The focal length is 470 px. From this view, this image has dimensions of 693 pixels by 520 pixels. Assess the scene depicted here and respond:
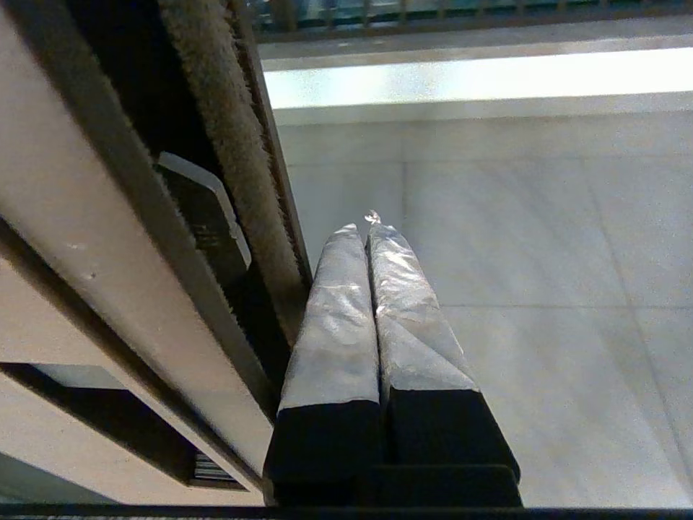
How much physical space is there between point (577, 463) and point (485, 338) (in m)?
0.350

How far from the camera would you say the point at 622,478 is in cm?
104.8

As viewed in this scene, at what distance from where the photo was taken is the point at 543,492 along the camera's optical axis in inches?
40.95

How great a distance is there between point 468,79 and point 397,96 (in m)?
0.255

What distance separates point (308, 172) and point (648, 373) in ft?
3.723

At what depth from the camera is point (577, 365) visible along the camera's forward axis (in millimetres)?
1202

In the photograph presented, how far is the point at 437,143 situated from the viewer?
1.688m

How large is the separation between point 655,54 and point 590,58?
0.193 m

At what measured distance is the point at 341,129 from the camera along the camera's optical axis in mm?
1762

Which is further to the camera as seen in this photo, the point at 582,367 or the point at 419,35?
the point at 419,35

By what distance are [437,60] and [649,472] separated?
1.337 m

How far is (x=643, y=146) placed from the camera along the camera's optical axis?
160.9cm

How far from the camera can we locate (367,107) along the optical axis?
1.812 meters

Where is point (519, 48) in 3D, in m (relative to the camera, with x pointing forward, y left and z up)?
(1.570, -0.562, 0.690)

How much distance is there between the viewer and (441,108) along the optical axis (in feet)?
5.839

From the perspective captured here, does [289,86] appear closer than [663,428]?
No

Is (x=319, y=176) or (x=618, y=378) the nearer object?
(x=618, y=378)

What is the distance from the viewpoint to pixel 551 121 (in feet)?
5.620

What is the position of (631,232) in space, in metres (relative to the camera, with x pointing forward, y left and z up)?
(1.419, -0.834, 0.079)

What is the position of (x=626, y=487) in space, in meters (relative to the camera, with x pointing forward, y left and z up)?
(1.036, -0.608, -0.496)

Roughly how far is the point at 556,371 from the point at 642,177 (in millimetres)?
760
